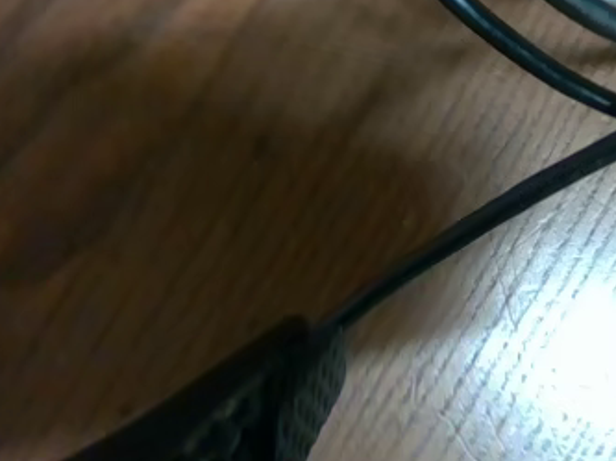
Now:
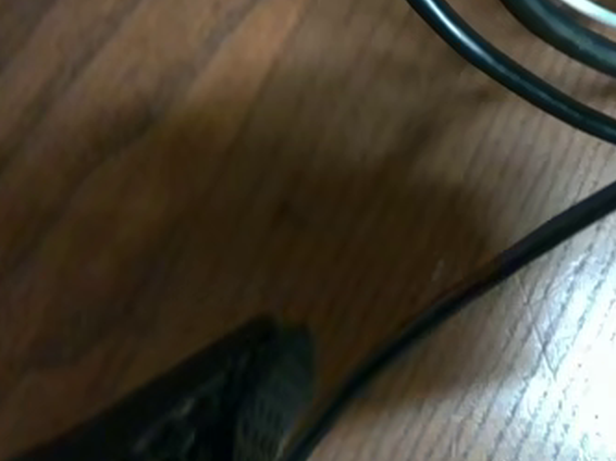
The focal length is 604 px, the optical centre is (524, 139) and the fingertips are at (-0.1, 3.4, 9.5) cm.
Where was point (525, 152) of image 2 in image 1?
[501, 109]
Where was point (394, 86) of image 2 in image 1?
[376, 34]
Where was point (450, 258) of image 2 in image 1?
[422, 206]
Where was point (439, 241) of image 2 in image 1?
[411, 189]
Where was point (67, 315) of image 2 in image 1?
[33, 235]
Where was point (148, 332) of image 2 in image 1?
[115, 257]
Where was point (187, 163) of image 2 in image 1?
[165, 91]
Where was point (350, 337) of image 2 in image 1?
[318, 277]
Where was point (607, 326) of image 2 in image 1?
[570, 283]
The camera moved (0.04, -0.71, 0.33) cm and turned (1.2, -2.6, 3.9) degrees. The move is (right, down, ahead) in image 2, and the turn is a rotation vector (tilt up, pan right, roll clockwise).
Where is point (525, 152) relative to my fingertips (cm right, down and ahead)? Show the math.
Match in image 1: (501, 109)
Lens distortion: small
Without the rotation = (501, 109) rotated by (-1.2, 2.6, -3.9) degrees = (527, 122)
Parallax in y = 122 − 152 = -30 px
Pixels from centre = 122 − 139 = -17 px
Depth = (focal length × move down − pixels from centre × move ahead) / parallax = (604 × (-0.71) − (-17) × 0.33) / (-30) = (-428.84 − (-5.61)) / (-30) = -423.23 / (-30) = 14.1 cm
Right of the camera = (x − centre x) × depth / focal length = (525 − 524) × 14.1 / 604 = 0.0 cm
Down from the camera = (y − centre y) × depth / focal length = (152 − 139) × 14.1 / 604 = 0.3 cm
From the fingertips = (right, down, depth) − fingertips = (0.0, 0.3, 14.1) − (-0.1, 3.4, 9.5) = (0.1, -3.1, 4.6) cm
Between the fingers? no
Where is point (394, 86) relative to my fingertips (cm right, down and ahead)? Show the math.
Match in image 1: (376, 34)
Lens distortion: small
Without the rotation = (376, 34) rotated by (-1.2, 2.6, -3.9) degrees = (399, 57)
Parallax in y = 57 − 86 = -29 px
Pixels from centre = 57 − 139 = -82 px
Depth = (focal length × move down − pixels from centre × move ahead) / parallax = (604 × (-0.71) − (-82) × 0.33) / (-29) = (-428.84 − (-27.06)) / (-29) = -401.78 / (-29) = 13.9 cm
Right of the camera = (x − centre x) × depth / focal length = (394 − 524) × 13.9 / 604 = -3.0 cm
Down from the camera = (y − centre y) × depth / focal length = (86 − 139) × 13.9 / 604 = -1.2 cm
From the fingertips = (right, down, depth) − fingertips = (-3.0, -1.2, 13.9) − (-0.1, 3.4, 9.5) = (-2.9, -4.6, 4.4) cm
Between the fingers? no
